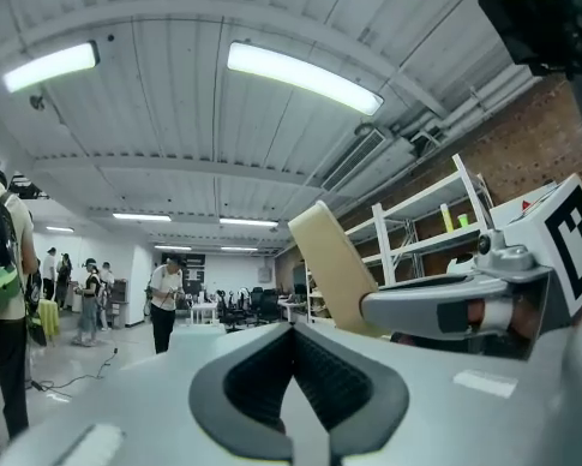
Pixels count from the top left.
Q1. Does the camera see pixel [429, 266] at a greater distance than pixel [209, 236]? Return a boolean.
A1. False

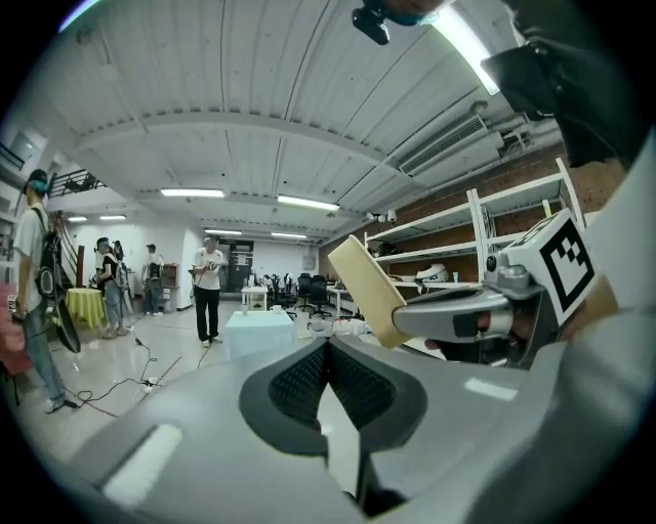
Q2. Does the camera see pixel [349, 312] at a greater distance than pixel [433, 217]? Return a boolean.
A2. True

